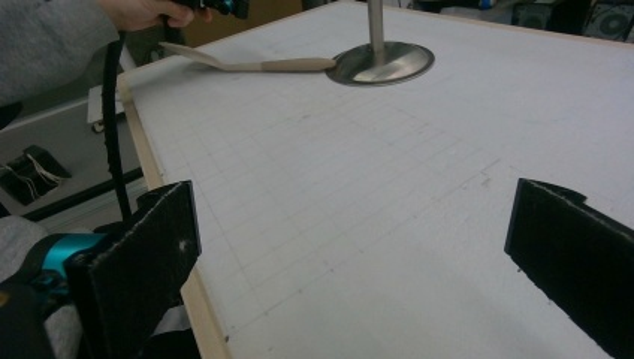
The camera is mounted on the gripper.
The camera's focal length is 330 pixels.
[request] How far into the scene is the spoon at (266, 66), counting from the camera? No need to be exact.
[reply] 0.49 meters
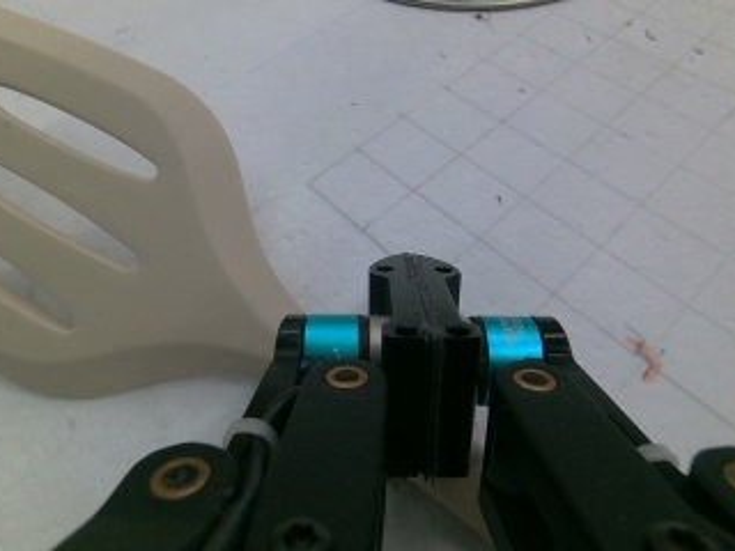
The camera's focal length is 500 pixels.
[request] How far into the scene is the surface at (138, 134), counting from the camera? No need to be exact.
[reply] 0.10 meters
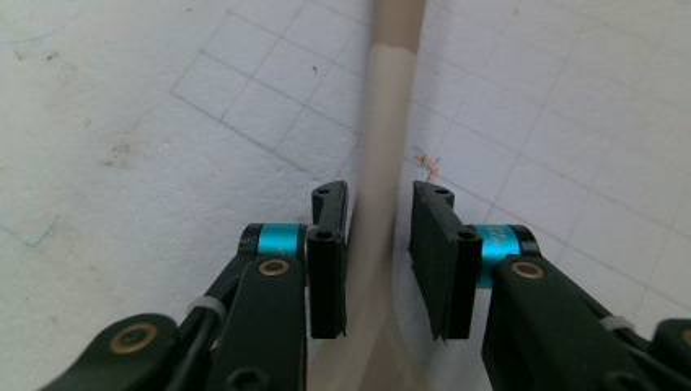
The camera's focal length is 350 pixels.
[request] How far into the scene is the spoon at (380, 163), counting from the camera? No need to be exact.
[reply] 0.12 meters
